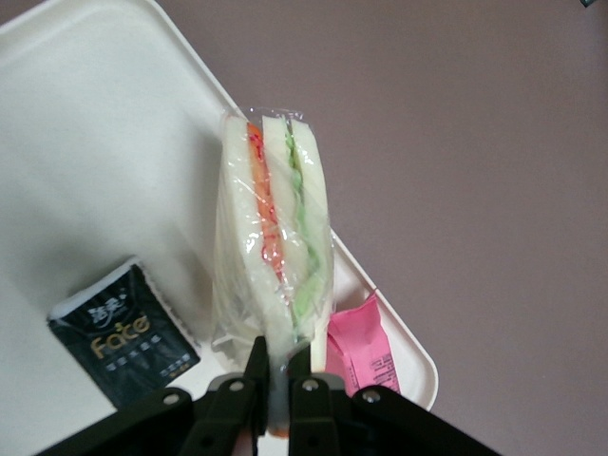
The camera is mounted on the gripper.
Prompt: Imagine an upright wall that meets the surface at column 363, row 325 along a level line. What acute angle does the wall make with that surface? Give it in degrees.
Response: 57°

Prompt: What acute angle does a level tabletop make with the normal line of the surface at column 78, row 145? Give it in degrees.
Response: 89°

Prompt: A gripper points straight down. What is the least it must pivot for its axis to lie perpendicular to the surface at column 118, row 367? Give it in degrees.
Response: 1°

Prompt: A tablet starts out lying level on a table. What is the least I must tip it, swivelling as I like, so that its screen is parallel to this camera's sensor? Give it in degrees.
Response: 19°

